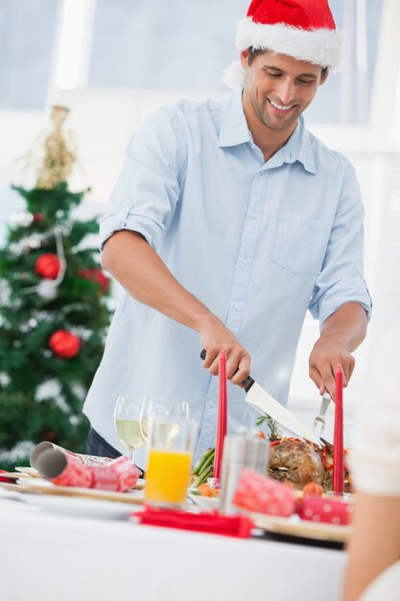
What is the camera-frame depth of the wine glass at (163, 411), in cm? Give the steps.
Opposite edges: (139, 417), (188, 417)
Actual span across the view ≈ 8.7 cm
Apparent span = 188 - 139 = 49 px
Focal length ≈ 1420 px
Depth = focal length · actual span / apparent span = 1420 · 8.7 / 49 = 252.1 cm
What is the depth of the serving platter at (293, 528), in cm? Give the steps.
Opposite edges: (248, 515), (350, 532)
Actual span across the view ≈ 14.6 cm
Apparent span = √((350 - 248)² + (532 - 515)²) = 103 px
Depth = focal length · actual span / apparent span = 1420 · 14.6 / 103 = 201.3 cm
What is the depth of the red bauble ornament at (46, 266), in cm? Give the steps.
Opposite edges: (49, 252), (49, 279)
Actual span across the view ≈ 10.7 cm
Apparent span = 279 - 252 = 27 px
Depth = focal length · actual span / apparent span = 1420 · 10.7 / 27 = 562.7 cm
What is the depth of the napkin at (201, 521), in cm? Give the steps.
Opposite edges: (135, 513), (253, 528)
Actual span across the view ≈ 16.8 cm
Apparent span = √((253 - 135)² + (528 - 513)²) = 119 px
Depth = focal length · actual span / apparent span = 1420 · 16.8 / 119 = 200.5 cm
